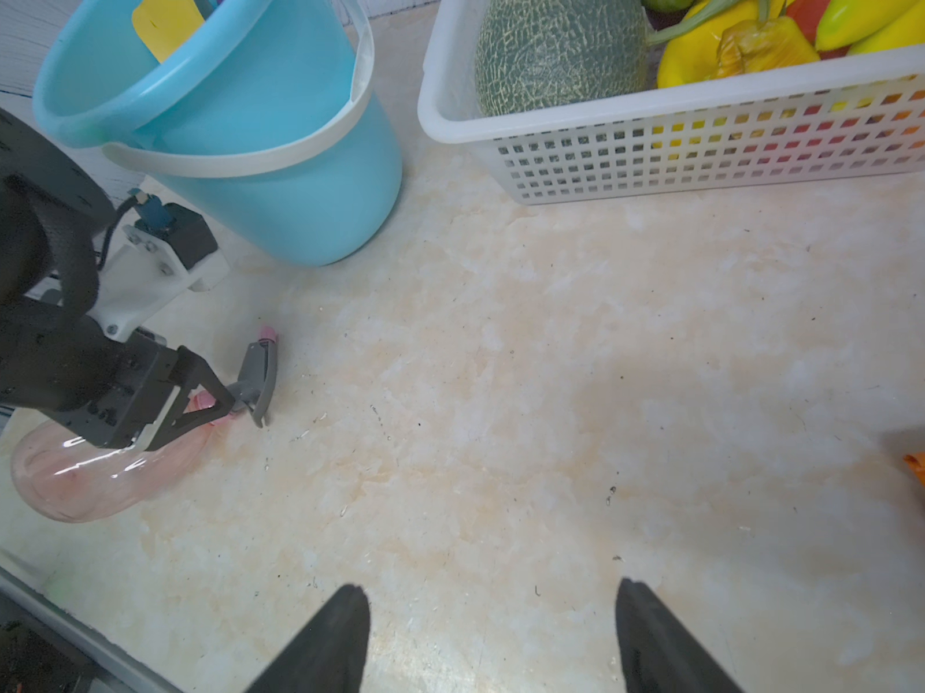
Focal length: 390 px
### In the wrist-mounted camera's picture, how far above or below the tool's aim does the basket at (872, 114) appear? Reply in plain English.
Shift 10.7 centimeters up to line up.

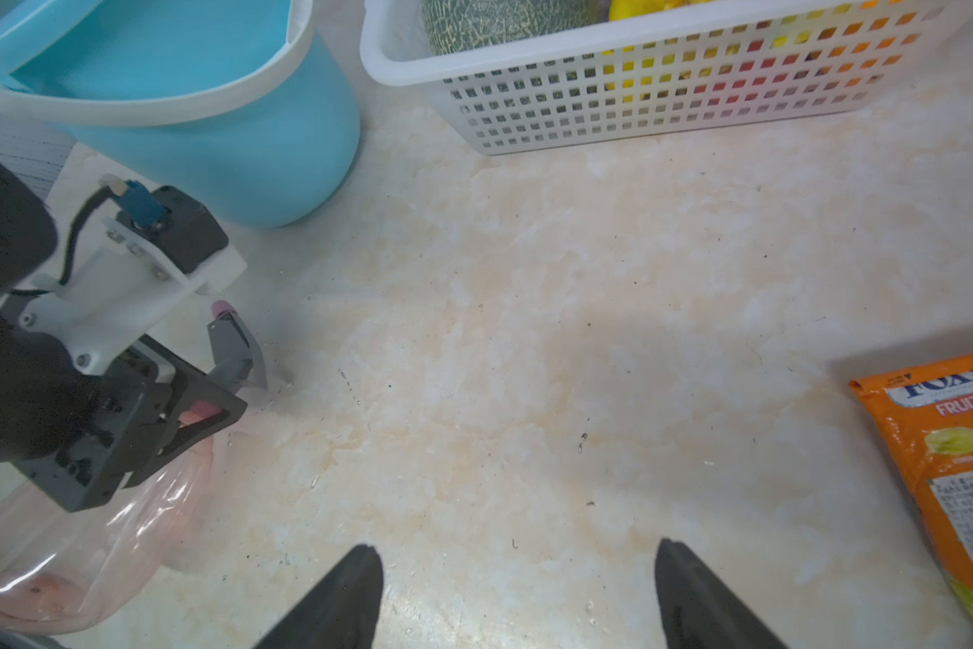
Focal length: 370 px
### In the wrist-mounted camera's picture, how far above or below the tool's aim does the basket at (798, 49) appear? Reply in plain English.
Shift 12.5 centimeters up to line up.

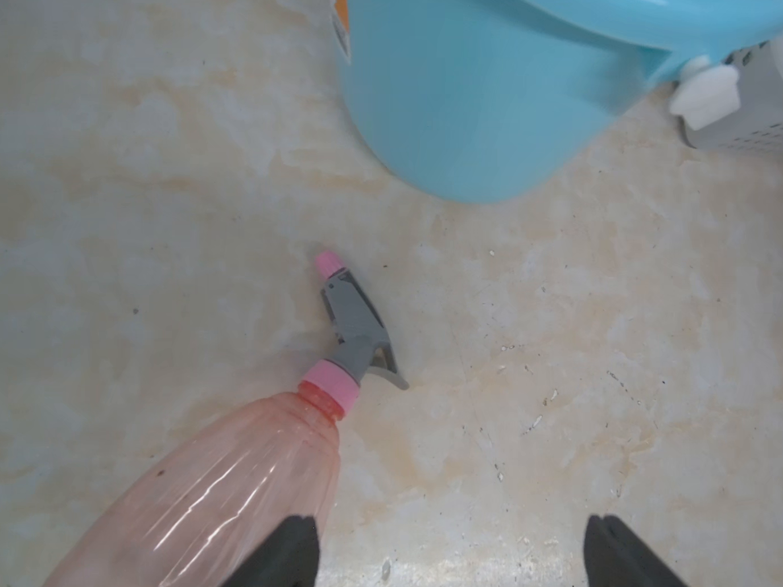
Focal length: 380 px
### In the wrist-mounted camera's picture, how far above or below the tool's aim does the blue bucket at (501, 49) appear? Reply in plain English.
Shift 10.1 centimeters up to line up.

